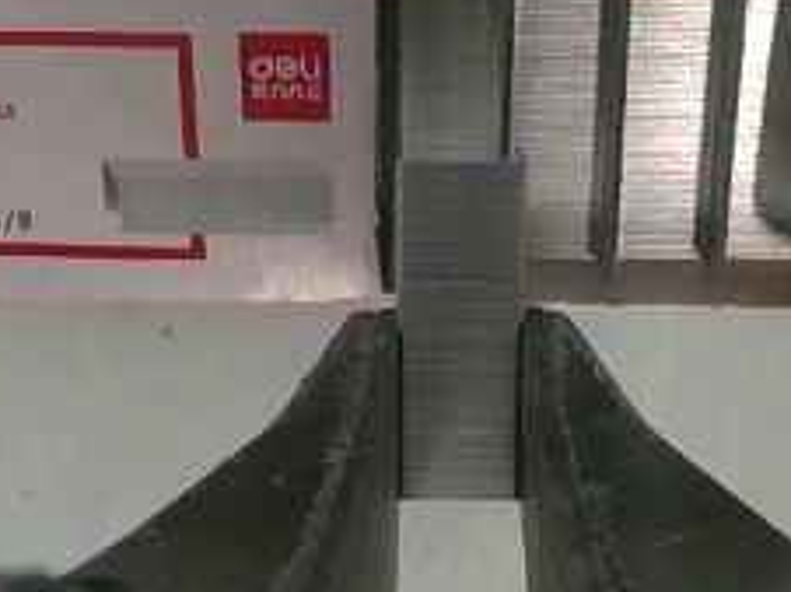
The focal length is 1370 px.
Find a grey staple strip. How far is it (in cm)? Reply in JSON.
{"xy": [159, 197], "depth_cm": 15.4}
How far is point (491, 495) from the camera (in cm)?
14.7
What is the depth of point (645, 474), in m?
0.098
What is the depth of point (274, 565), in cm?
8.2
